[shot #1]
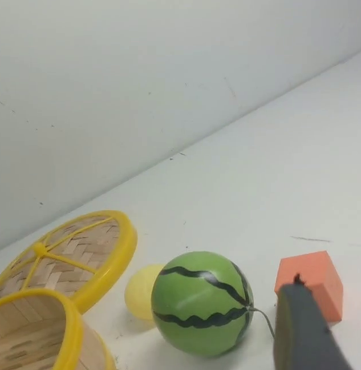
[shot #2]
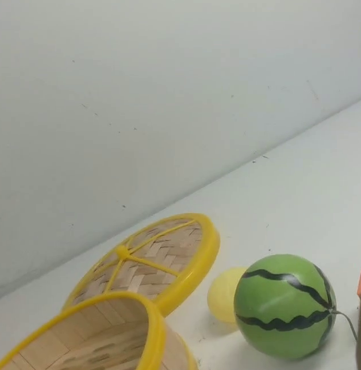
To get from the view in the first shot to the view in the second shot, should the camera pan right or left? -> Left
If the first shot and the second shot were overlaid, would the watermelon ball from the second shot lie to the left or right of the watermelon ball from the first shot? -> Right
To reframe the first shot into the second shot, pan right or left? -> Left
